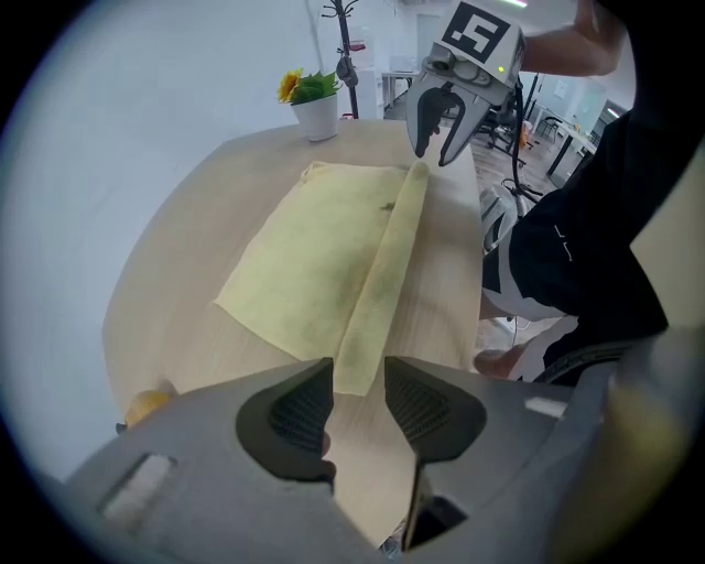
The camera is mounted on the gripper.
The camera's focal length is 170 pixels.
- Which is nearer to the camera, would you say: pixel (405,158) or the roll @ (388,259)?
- The roll @ (388,259)
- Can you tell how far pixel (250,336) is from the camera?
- About 15.6 cm
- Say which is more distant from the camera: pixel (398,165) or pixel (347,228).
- Pixel (398,165)
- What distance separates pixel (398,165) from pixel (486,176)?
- About 185.0 cm
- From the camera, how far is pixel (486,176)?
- About 128.0 cm
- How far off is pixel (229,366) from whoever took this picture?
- About 14.4 cm
